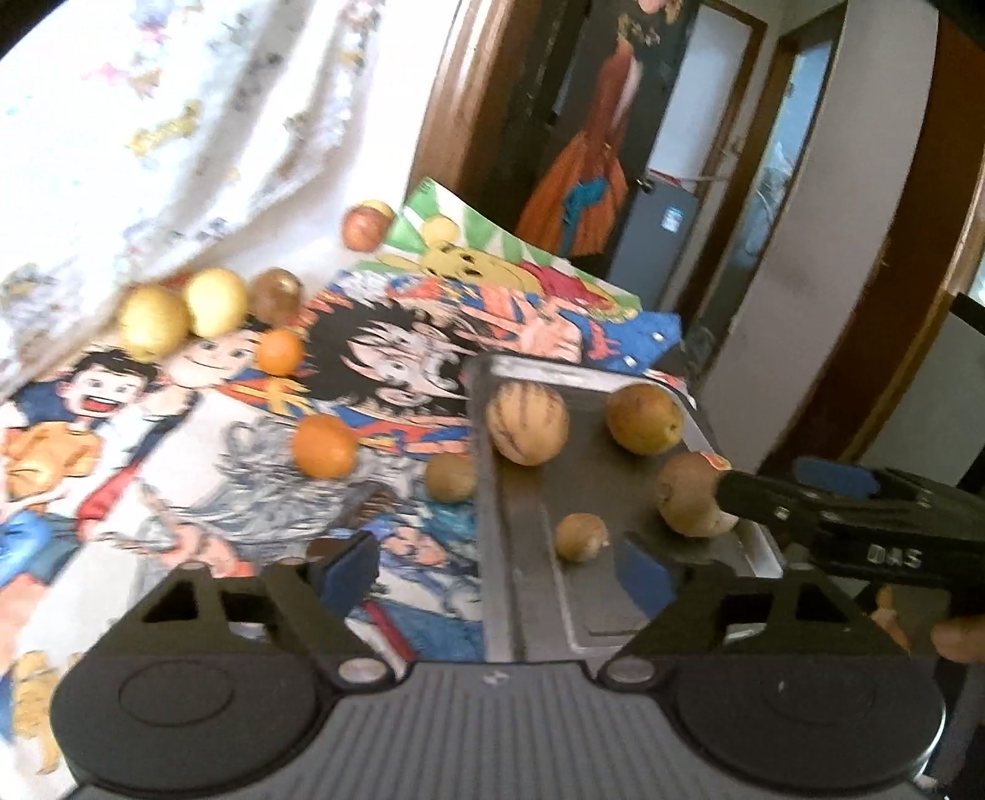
> Reading the picture upward from its lower edge, which comes last, the apple at [364, 228] or the small brown fruit at [579, 537]?
the apple
> Held up at the same distance, which would hide a smaller area of the wall behind it, the apple at [364, 228] or the small brown fruit at [579, 537]?
the small brown fruit
> From the camera's view, the yellow-brown pear at [644, 419] is not on which side of the small kiwi at [450, 477]: left or right?
left
> If the small kiwi at [450, 477] slides right in the image, does the sideways gap between it and the yellow-brown pear at [644, 419] get smaller?
yes
